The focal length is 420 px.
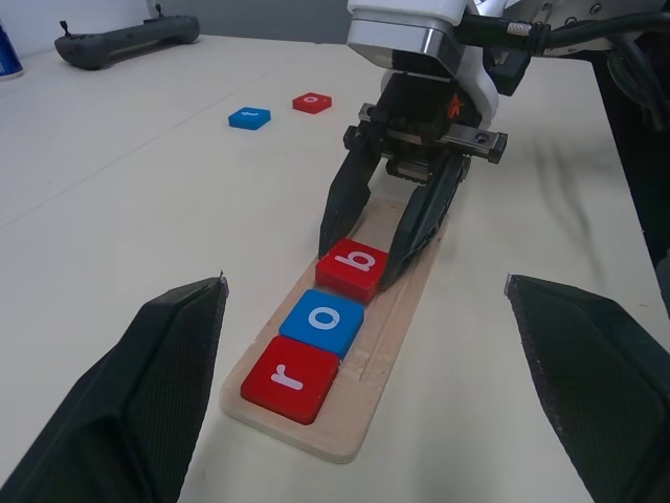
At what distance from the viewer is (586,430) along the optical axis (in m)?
0.074

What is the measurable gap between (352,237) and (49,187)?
24.5 centimetres

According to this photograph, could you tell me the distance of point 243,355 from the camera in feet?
0.594

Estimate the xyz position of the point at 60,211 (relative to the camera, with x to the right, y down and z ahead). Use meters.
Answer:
(-0.191, -0.030, 0.285)

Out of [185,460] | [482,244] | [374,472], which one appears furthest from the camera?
[482,244]

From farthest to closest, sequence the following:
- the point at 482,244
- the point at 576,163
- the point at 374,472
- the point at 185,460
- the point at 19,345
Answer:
the point at 576,163 → the point at 482,244 → the point at 19,345 → the point at 374,472 → the point at 185,460

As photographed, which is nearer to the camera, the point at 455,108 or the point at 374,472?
the point at 374,472

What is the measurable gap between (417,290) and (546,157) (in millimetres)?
219

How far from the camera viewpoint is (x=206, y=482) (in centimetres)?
14.4

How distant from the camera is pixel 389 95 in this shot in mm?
214

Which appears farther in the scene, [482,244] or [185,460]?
[482,244]

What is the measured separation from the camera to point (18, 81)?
0.548 m

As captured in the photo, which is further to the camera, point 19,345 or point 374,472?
point 19,345

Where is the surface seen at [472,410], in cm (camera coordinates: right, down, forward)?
(5.6, 6.3, 16.6)

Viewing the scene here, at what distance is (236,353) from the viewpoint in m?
0.186

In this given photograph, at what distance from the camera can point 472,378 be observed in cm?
17.7

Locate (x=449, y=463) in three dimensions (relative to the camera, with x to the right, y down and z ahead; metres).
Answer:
(0.041, 0.075, 0.148)

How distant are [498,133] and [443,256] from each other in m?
0.072

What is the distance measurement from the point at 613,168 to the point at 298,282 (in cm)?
28.3

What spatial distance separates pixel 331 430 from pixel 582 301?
10.5cm

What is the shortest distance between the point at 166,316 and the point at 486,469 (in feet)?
0.430

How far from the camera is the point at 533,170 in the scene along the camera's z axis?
12.89 inches

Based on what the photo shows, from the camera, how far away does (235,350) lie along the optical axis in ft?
0.614
